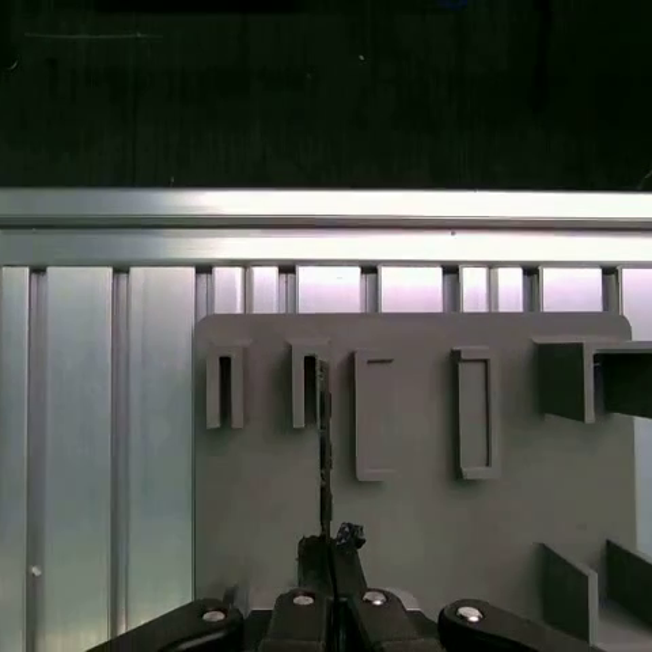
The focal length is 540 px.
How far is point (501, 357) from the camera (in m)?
0.253
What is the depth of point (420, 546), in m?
0.249
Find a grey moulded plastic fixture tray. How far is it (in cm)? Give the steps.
Location: (481, 428)
Edge pixels: (196, 482), (635, 482)
Size in the image = 635 − 196 = 439 px
Physical size ≈ 20.7 cm
Distance = focal length × physical size ÷ size in the image = 540 × 20.7 ÷ 439 = 25.5 cm
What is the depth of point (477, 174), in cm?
109.3
